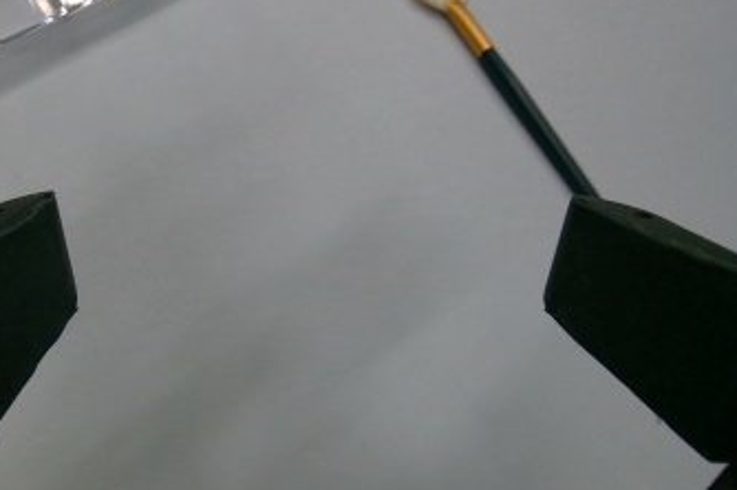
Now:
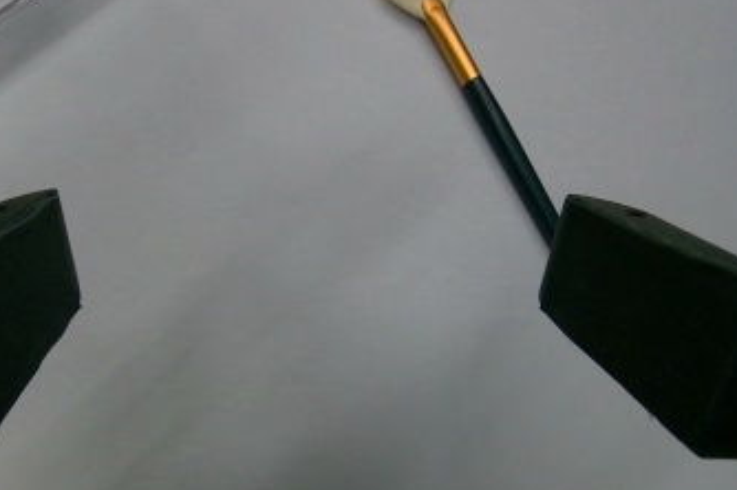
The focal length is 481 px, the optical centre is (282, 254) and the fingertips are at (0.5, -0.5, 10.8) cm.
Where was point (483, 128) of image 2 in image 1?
[499, 91]
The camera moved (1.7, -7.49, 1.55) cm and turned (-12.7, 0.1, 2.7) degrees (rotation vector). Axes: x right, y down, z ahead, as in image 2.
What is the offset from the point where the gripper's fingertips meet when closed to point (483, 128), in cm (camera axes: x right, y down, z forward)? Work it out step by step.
In image 1: (499, 91)
Lens distortion: small
With the camera's turn undone = (499, 91) rotated by (12.7, -0.1, -2.7) degrees = (511, -51)
Shift in y = -51 − 128 = -179 px
Pixels from centre = -51 − 254 = -305 px
Depth = (focal length × move down − pixels from centre × move ahead) ÷ shift = (481 × (-7.49) − (-305) × 1.55) ÷ (-179) = (-3602.69 − (-472.75)) ÷ (-179) = -3129.94 ÷ (-179) = 17.5 cm
Right of the camera = (x − centre x) × depth ÷ focal length = (483 − 282) × 17.5 ÷ 481 = 7.3 cm
Down from the camera = (y − centre y) × depth ÷ focal length = (128 − 254) × 17.5 ÷ 481 = -4.6 cm
From the fingertips = (right, down, depth) − fingertips = (7.3, -4.6, 17.5) − (0.5, -0.5, 10.8) = (6.8, -4.1, 6.7) cm
Between the fingers? no
